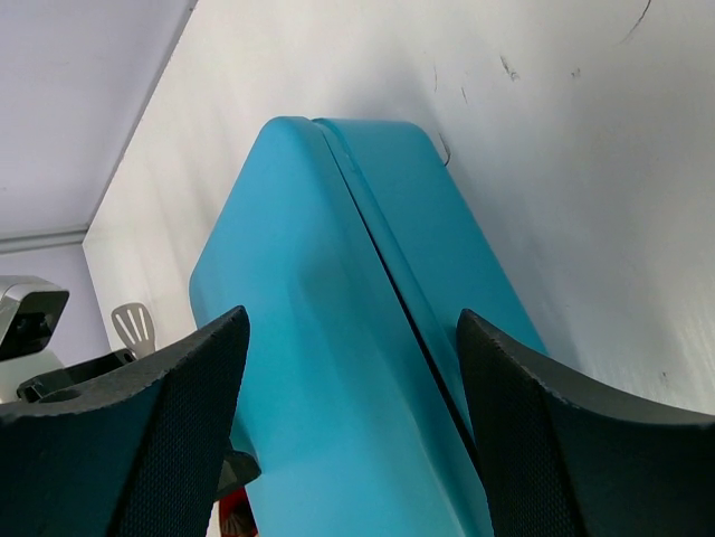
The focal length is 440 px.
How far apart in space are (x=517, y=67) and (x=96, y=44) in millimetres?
372

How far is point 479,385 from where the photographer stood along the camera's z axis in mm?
122

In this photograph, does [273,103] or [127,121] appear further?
[127,121]

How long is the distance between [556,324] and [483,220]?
0.05 meters

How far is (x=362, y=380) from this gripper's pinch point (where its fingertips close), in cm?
2.1

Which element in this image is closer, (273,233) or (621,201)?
(621,201)

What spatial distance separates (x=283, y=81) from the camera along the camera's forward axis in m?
0.28

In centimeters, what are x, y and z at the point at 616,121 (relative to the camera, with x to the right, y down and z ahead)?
(8.7, -4.9, 14.6)

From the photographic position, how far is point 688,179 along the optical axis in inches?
5.29

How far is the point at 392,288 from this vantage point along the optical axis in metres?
0.15

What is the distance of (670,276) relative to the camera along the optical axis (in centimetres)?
14.2

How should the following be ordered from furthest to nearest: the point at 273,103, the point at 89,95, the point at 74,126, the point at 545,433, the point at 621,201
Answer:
1. the point at 74,126
2. the point at 89,95
3. the point at 273,103
4. the point at 621,201
5. the point at 545,433

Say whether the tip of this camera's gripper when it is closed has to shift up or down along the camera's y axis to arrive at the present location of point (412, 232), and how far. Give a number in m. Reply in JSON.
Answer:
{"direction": "up", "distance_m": 0.031}

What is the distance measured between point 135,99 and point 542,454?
51.7 centimetres

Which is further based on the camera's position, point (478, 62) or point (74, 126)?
point (74, 126)

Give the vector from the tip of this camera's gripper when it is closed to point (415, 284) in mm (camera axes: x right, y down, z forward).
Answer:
(22, -12, 4)

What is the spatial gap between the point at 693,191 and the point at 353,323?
0.377 feet

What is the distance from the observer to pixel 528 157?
0.17 m

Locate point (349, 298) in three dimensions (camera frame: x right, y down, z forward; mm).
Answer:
(-3, 10, 149)

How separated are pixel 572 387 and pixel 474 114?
0.13 metres

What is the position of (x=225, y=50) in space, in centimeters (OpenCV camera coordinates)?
(-9.9, -16.0, 31.9)

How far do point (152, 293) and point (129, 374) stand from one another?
1.679ft

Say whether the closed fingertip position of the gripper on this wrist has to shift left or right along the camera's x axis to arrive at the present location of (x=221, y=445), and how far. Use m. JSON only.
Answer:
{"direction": "left", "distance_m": 0.035}

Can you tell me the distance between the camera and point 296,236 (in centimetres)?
16.9

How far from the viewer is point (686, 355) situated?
14.3cm

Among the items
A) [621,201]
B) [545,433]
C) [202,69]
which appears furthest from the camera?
[202,69]

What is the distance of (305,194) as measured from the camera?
0.527 ft
